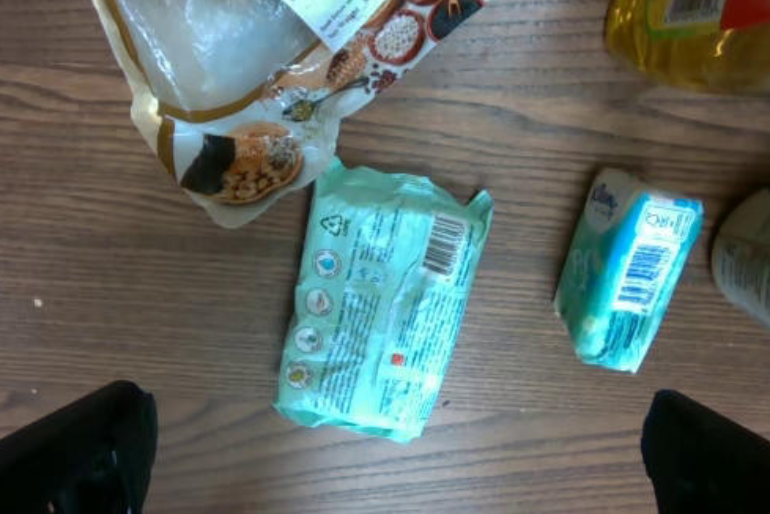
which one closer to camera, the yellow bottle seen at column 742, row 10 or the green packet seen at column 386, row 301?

Comparing the yellow bottle seen at column 742, row 10 and the green packet seen at column 386, row 301, the smaller distance from the camera belongs to the yellow bottle.

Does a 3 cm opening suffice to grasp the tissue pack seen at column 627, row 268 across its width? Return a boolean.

false

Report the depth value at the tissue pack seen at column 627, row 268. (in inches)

Along the camera's viewing axis, the tissue pack seen at column 627, row 268 is 7.7 in out.

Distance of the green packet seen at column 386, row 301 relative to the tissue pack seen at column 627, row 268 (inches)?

The green packet seen at column 386, row 301 lies at a distance from the tissue pack seen at column 627, row 268 of about 3.9 in.

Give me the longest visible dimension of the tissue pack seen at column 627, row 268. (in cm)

The length of the tissue pack seen at column 627, row 268 is about 7.5 cm.

